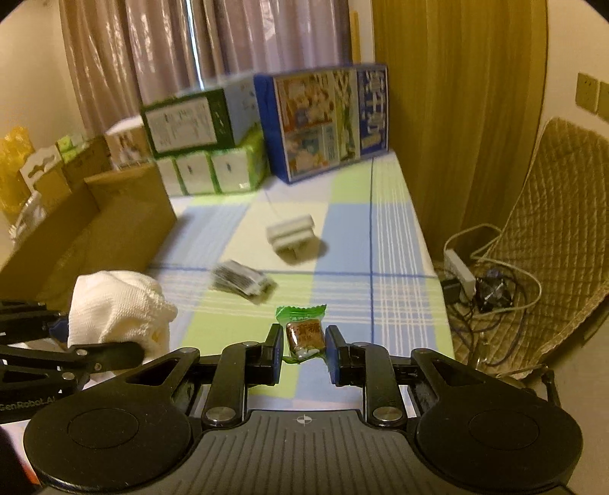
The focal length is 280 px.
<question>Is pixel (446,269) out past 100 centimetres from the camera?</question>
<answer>no</answer>
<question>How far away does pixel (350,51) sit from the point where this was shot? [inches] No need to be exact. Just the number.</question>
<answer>44</answer>
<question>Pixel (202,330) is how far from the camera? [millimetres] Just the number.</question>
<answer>333</answer>
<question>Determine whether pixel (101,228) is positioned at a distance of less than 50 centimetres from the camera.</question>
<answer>yes</answer>
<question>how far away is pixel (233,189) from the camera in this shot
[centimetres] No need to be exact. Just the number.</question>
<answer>56</answer>
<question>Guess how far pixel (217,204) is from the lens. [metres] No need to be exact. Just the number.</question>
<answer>0.55</answer>
